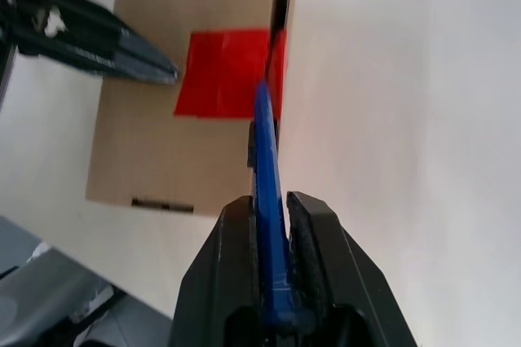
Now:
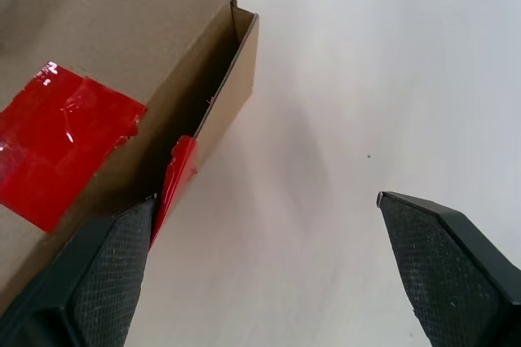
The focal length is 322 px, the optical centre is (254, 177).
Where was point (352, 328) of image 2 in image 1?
[356, 218]
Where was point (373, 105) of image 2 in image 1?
[364, 54]
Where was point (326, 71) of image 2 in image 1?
[325, 29]
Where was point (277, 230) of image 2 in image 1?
[299, 159]
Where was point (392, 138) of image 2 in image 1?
[380, 79]
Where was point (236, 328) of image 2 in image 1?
hidden
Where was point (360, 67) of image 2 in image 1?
[353, 21]
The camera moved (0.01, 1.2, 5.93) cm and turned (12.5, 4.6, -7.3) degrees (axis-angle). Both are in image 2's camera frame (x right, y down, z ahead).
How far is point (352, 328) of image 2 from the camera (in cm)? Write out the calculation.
In image 1: (356, 218)
Lens distortion: small
Without the rotation = (356, 218) rotated by (-12.5, -4.6, 7.3) degrees = (322, 303)
Disparity in x = 322 − 352 = -30 px
Pixels from centre = 322 − 254 = 68 px
Depth = (focal length × move right − pixels from centre × move ahead) ÷ disparity = (322 × 0.01 − 68 × 5.93) ÷ (-30) = (3.22 − 403.24) ÷ (-30) = -400.02 ÷ (-30) = 13.3 cm
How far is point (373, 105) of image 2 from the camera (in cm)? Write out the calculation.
In image 1: (364, 54)
Lens distortion: small
Without the rotation = (364, 54) rotated by (-12.5, -4.6, 7.3) degrees = (340, 143)
Disparity in y = 143 − 105 = 38 px
Pixels from centre = 143 − 177 = -34 px
Depth = (focal length × move down − pixels from centre × move ahead) ÷ disparity = (322 × 1.2 − (-34) × 5.93) ÷ 38 = (386.4 − (-201.62)) ÷ 38 = 588.02 ÷ 38 = 15.5 cm
